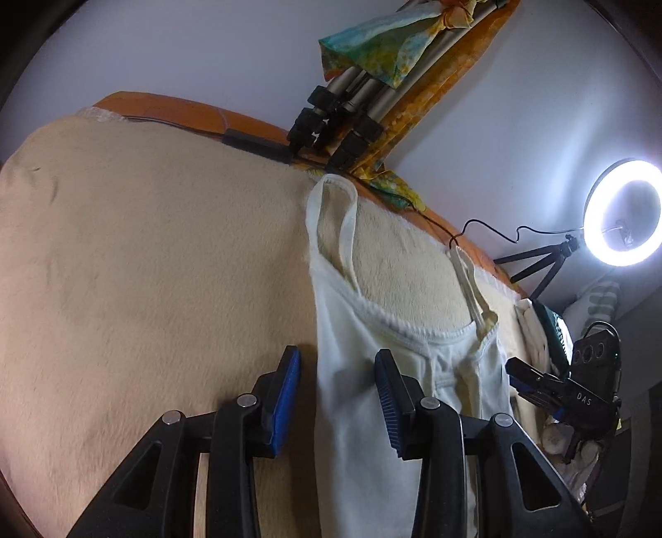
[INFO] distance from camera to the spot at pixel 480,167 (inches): 12.2
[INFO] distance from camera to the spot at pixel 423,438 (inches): 2.6
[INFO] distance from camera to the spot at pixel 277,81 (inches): 8.3
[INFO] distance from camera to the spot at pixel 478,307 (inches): 10.4
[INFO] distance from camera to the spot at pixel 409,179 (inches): 13.4
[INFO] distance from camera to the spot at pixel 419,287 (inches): 8.8
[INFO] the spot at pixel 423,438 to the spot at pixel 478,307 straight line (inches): 9.6
